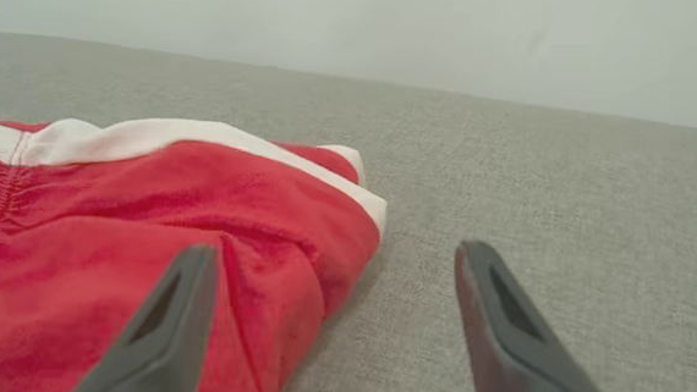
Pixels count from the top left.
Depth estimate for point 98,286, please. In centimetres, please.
Its depth is about 16.4 centimetres.
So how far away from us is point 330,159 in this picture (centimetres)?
Around 23.1 centimetres.
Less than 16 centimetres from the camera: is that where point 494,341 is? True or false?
true
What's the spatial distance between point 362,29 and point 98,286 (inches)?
That's roughly 18.5 inches.
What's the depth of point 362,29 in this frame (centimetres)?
That's 58.9 centimetres.
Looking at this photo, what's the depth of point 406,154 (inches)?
Point 406,154 sits about 12.6 inches away.
